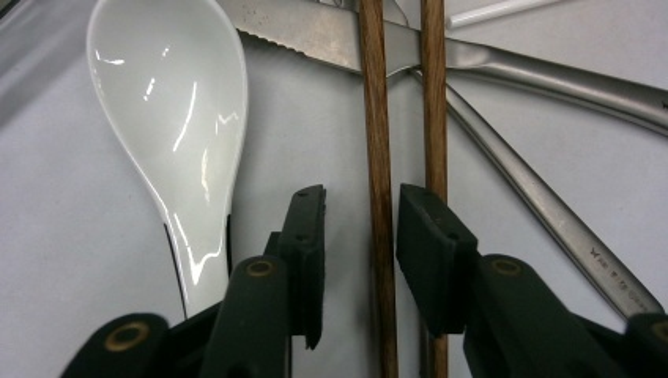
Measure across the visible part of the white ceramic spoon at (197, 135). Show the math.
True span ≈ 3.6 cm
Edges: (132, 163), (246, 116)
Apparent span = √((246 − 132)² + (163 − 116)²) = 123 px
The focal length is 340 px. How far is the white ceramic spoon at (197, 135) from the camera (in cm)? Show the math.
Distance = focal length × true span / apparent span = 340 × 3.6 / 123 = 10.0 cm
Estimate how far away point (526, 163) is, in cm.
12.0
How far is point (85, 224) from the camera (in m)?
0.106
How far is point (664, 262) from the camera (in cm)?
12.3
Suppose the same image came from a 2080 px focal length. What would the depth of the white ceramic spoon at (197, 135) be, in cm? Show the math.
Distance = focal length × true span / apparent span = 2080 × 3.6 / 123 = 60.9 cm
